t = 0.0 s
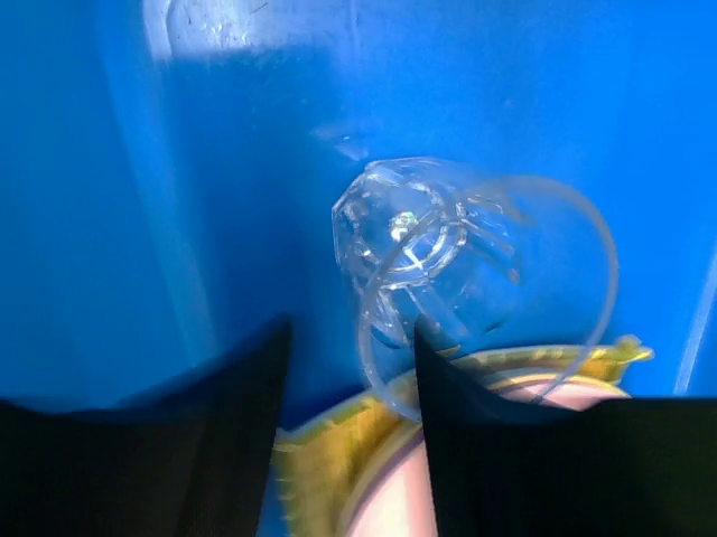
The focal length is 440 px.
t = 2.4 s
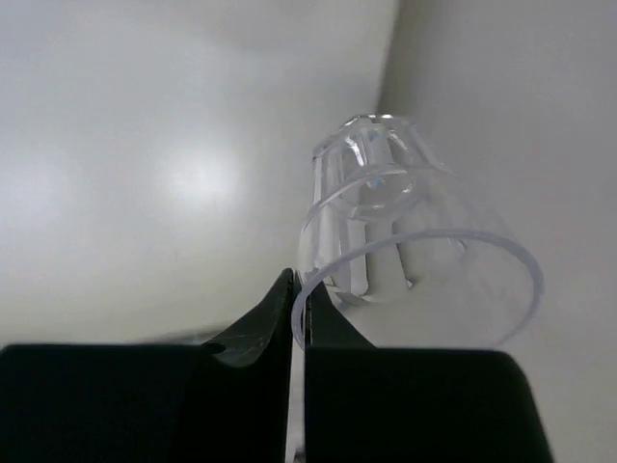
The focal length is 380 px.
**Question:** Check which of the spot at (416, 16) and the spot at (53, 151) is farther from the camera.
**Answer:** the spot at (416, 16)

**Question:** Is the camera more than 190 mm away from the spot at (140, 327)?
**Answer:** yes

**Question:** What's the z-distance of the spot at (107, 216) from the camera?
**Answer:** ~281 mm

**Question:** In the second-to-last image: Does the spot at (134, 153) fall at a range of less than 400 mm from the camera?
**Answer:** yes

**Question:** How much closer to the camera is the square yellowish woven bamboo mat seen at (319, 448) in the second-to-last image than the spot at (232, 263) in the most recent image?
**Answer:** 126 mm

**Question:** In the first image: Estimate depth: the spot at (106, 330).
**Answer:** ~187 mm

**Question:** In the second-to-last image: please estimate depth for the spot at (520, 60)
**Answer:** ~187 mm

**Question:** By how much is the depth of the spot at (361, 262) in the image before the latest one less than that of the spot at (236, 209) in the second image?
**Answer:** 116 mm

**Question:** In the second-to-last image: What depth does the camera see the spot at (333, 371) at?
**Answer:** ~226 mm

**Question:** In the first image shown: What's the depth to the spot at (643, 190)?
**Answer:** ~231 mm

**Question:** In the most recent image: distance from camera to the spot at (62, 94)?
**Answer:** ~227 mm

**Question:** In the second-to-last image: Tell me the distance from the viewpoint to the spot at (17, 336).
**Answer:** ~179 mm

